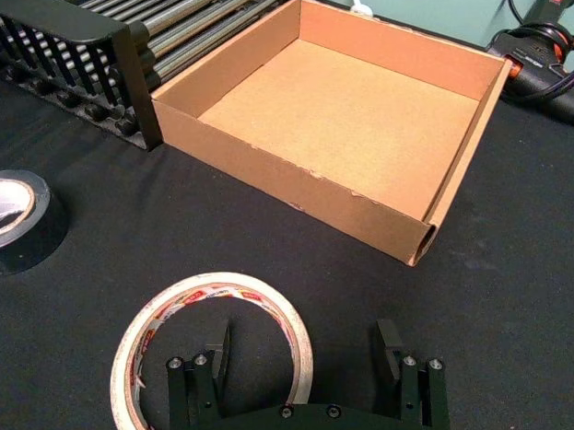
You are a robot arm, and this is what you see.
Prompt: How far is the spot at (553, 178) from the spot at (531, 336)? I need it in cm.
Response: ~13 cm.

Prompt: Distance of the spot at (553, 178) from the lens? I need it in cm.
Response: ~26 cm.

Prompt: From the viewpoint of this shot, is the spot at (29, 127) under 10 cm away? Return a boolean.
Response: False

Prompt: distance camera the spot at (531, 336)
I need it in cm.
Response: ~19 cm.

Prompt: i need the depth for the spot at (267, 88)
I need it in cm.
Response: ~32 cm.

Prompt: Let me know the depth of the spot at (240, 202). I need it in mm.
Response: ~240 mm.

